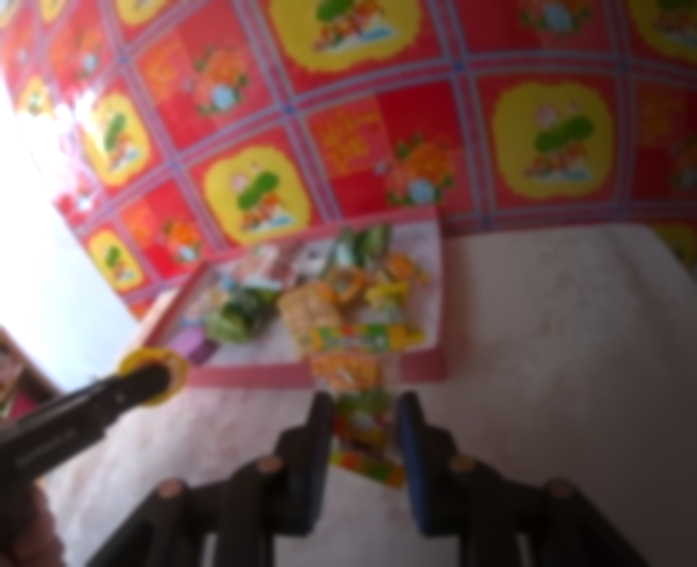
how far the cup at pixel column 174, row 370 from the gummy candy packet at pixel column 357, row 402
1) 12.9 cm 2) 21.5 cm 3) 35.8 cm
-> 1
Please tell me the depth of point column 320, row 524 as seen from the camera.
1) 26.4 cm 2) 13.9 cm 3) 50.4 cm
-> 2
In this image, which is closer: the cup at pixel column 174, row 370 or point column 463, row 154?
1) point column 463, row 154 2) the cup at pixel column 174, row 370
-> 2
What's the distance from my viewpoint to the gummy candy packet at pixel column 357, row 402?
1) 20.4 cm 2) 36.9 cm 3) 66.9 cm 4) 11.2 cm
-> 4
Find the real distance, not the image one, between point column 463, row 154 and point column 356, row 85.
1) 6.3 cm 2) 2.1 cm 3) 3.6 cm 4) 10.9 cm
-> 4
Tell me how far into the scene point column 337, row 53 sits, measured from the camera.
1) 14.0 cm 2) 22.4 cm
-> 2
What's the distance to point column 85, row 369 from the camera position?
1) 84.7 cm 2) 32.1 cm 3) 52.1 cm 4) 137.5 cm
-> 1
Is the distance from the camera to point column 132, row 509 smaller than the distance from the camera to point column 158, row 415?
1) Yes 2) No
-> 1
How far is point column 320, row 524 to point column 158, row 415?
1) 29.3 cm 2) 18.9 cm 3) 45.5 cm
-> 2
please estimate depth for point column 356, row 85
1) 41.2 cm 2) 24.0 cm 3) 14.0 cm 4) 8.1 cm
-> 2
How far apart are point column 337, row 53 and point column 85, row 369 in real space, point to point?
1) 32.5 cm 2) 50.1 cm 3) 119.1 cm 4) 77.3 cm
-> 3
